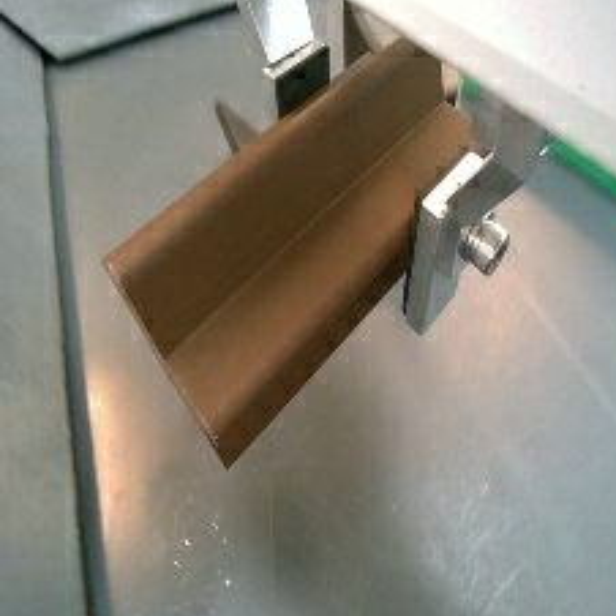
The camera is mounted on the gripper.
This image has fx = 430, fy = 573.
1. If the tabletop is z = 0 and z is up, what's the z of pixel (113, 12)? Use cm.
2.0 centimeters
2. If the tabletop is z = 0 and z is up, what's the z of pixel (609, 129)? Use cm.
16.2 centimeters
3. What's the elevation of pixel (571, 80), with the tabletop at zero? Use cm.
16.4 centimeters
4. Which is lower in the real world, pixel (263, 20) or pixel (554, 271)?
Pixel (554, 271)
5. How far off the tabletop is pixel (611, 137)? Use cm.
16.1 centimeters
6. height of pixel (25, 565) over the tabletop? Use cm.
2.4 centimeters
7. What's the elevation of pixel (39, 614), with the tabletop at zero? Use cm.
2.1 centimeters
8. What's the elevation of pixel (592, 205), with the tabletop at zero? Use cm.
0.0 centimeters
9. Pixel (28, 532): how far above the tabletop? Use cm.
2.3 centimeters
